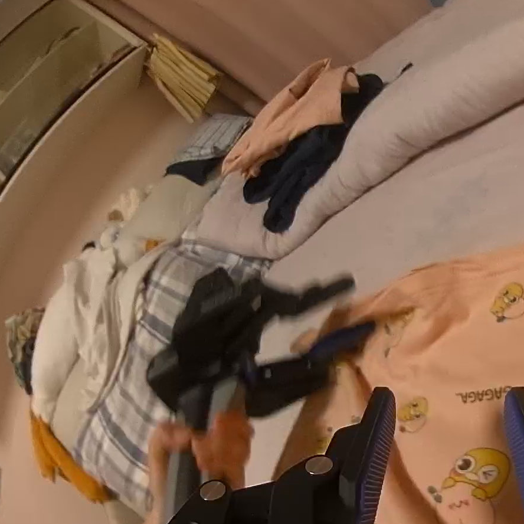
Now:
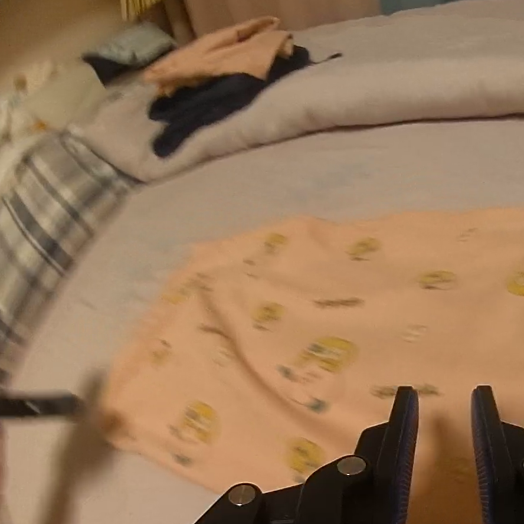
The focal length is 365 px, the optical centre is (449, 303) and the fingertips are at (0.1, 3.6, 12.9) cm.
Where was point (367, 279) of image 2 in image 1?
[520, 352]
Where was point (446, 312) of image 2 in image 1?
out of view
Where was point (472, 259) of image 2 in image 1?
out of view
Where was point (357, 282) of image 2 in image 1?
[508, 359]
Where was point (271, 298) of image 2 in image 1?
[413, 392]
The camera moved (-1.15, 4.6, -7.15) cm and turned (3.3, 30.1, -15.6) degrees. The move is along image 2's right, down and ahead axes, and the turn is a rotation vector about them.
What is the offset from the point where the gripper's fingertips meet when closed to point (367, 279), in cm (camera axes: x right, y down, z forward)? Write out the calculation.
Match in image 1: (520, 352)
Lens distortion: small
With the camera's turn undone = (520, 352) rotated by (-3.3, -30.1, 15.6) degrees = (304, 368)
Parallax in y = 368 - 279 = 89 px
Pixels from centre = 368 - 303 = 65 px
Depth = (focal length × move down - pixels from centre × move ahead) / parallax = (365 × 4.6 - 65 × (-7.15)) / 89 = (1679 - (-464.75)) / 89 = 2143.75 / 89 = 24.1 cm
Right of the camera = (x - centre x) × depth / focal length = (367 - 449) × 24.1 / 365 = -5.4 cm
Down from the camera = (y - centre y) × depth / focal length = (279 - 303) × 24.1 / 365 = -1.6 cm
From the fingertips = (right, down, depth) - fingertips = (-5.4, -1.6, 24.1) - (0.1, 3.6, 12.9) = (-5.5, -5.2, 11.2) cm
Between the fingers? no
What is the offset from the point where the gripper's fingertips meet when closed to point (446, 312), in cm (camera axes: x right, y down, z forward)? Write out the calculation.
Match in image 1: out of view, so can't triangulate
Depth by eye ≈ 21.0 cm
Right of the camera = (x - centre x) × depth / focal length = (446 - 449) × 21.0 / 365 = -0.2 cm
Down from the camera = (y - centre y) × depth / focal length = (312 - 303) × 21.0 / 365 = 0.5 cm
From the fingertips = (right, down, depth) - fingertips = (-0.2, 0.5, 21.0) - (0.1, 3.6, 12.9) = (-0.3, -3.1, 8.1) cm
Between the fingers? no
